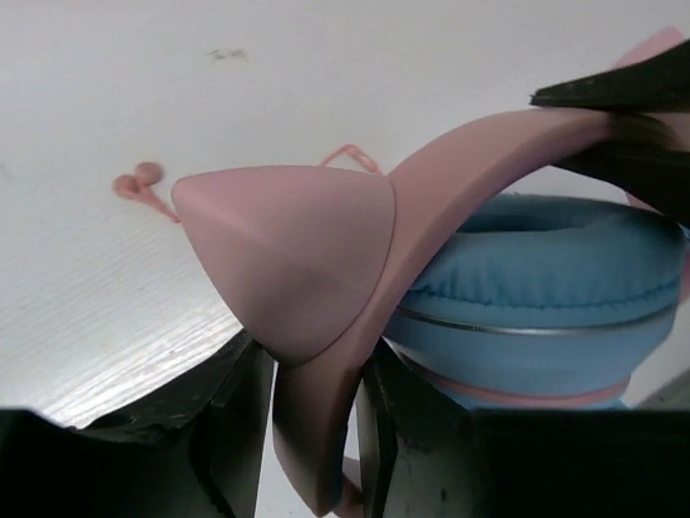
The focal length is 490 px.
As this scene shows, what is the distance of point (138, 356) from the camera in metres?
0.33

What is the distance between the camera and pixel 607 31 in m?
0.41

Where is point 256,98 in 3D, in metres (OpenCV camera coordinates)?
(-0.065, -0.118, 0.365)

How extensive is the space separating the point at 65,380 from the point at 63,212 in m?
0.11

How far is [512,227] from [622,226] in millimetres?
26

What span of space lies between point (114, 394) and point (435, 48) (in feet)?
1.14

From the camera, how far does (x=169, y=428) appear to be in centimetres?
6.7

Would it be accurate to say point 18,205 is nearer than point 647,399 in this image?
Yes

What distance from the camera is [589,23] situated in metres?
0.41

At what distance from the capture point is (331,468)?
11.9 cm

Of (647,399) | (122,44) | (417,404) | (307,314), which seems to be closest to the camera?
(417,404)

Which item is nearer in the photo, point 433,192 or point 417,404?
point 417,404

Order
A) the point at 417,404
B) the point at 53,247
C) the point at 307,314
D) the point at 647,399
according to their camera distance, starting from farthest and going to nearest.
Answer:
the point at 647,399
the point at 53,247
the point at 307,314
the point at 417,404

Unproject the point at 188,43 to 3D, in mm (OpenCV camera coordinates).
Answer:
(-114, -158, 362)

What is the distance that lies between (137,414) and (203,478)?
0.02 metres

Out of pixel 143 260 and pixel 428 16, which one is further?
pixel 428 16

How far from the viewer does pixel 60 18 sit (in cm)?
35.1

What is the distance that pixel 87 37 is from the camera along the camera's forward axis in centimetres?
35.2

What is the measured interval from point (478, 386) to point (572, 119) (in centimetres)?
6.7

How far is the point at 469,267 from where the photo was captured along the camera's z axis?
11.2cm

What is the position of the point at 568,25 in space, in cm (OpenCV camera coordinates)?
(18.3, -19.0, 41.1)

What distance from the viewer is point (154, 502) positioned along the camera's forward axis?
56mm
